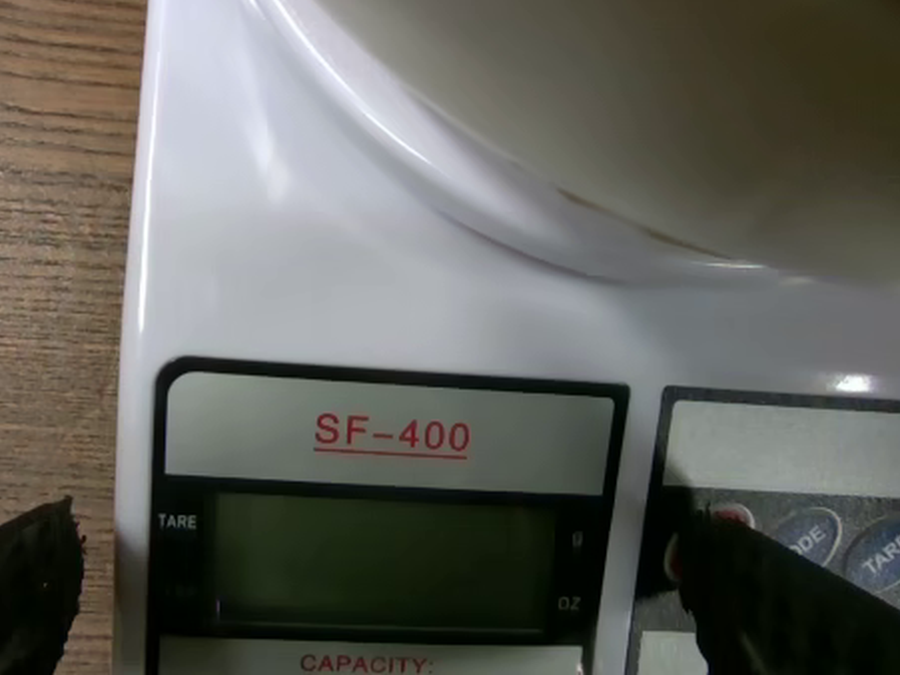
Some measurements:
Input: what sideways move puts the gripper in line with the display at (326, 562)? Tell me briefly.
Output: Roughly 0.4in to the left.
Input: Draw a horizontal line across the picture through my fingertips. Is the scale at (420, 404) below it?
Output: No.
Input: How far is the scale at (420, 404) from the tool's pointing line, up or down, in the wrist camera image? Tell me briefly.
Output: Approximately 0.8in up.
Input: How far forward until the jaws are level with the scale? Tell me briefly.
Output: 0.3in or so.
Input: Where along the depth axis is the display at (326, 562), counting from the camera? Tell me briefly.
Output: I'd say 3.7in.
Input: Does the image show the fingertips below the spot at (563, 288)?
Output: Yes.
